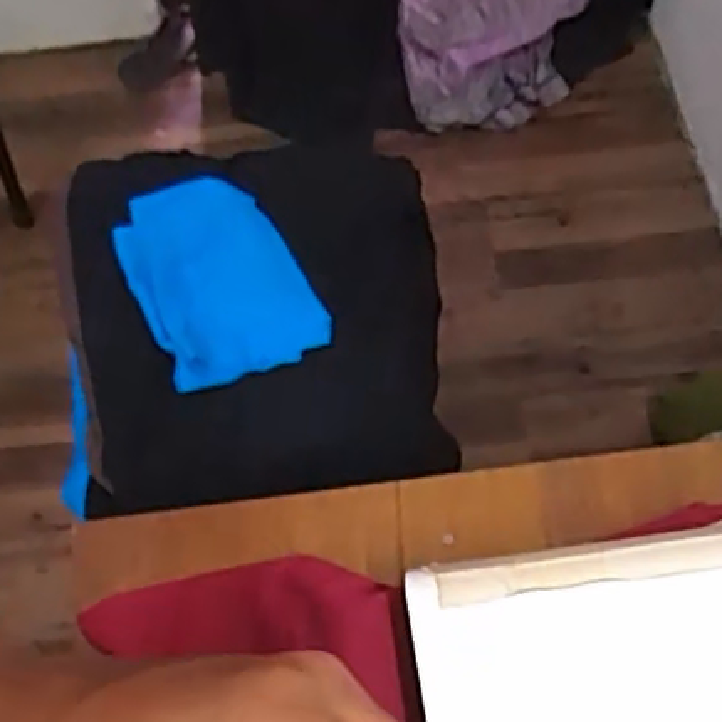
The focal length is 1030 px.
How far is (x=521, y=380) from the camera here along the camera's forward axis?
174.9 cm

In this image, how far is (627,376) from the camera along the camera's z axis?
177.1 centimetres

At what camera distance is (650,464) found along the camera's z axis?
2.580ft

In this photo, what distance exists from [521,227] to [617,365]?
317 millimetres

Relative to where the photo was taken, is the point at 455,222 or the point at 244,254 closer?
the point at 244,254

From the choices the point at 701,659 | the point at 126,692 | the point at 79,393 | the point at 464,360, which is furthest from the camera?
the point at 464,360

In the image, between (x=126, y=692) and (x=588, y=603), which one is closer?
(x=126, y=692)

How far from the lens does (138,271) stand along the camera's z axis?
43.20 inches

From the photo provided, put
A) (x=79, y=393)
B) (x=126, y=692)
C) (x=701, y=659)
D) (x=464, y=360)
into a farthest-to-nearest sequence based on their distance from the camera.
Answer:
(x=464, y=360) > (x=79, y=393) > (x=701, y=659) > (x=126, y=692)

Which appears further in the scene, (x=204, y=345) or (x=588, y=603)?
(x=204, y=345)

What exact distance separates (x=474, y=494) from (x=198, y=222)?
1.621 ft

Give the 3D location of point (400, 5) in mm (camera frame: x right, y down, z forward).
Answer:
(69, -647, 2035)

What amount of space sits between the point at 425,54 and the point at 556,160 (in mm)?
311

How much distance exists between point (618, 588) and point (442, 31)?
1.631 meters

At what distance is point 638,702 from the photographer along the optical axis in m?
0.558

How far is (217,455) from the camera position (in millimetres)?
1034

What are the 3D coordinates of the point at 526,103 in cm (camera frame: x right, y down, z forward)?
(31.1, -48.0, 207.3)

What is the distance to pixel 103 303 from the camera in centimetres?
109.9

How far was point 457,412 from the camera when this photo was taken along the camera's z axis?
1.750m

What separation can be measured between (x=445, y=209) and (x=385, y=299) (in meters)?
0.812

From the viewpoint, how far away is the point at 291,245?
3.876 feet

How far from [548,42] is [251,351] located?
132.0 cm

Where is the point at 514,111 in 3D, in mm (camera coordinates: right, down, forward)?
(288, -464, 2069)
